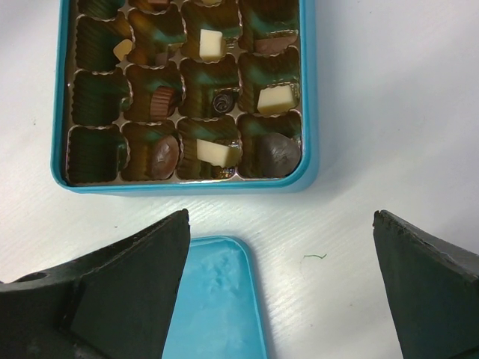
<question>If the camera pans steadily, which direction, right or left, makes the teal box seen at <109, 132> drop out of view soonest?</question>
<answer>right</answer>
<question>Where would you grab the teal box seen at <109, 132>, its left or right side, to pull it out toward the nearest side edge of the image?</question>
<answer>left</answer>
